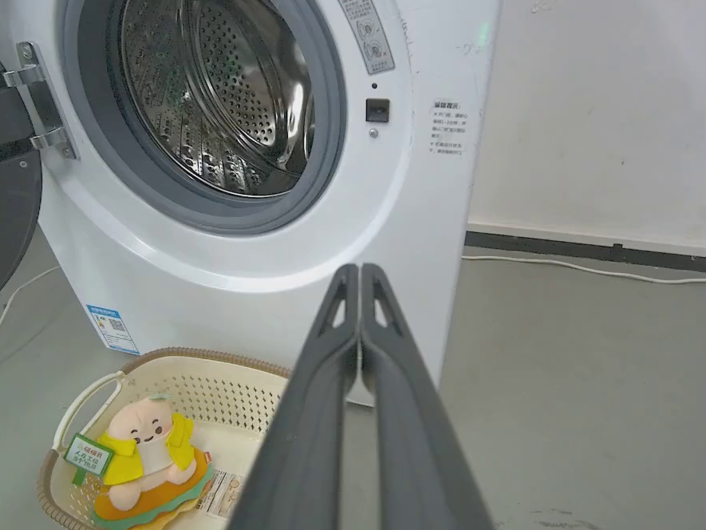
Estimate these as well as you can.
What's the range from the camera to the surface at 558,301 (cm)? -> Seen from the camera, the surface at 558,301 lies at a depth of 85.8 cm.
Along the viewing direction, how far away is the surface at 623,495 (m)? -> The surface at 623,495 sits 0.539 m from the camera.
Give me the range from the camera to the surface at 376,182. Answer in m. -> Along the camera's viewing axis, the surface at 376,182 is 0.413 m out.
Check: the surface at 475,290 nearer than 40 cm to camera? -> No
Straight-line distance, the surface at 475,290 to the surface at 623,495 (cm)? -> Measured in 3D, the distance from the surface at 475,290 to the surface at 623,495 is 45.3 cm.
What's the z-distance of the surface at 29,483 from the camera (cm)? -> The distance from the camera to the surface at 29,483 is 56.4 cm.
